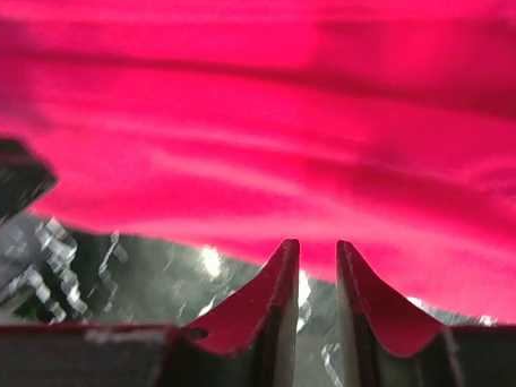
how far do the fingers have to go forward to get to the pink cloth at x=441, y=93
1.0 in
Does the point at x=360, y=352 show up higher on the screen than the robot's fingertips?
no
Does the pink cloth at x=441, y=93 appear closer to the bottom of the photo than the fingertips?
no
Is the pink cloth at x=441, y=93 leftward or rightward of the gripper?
right
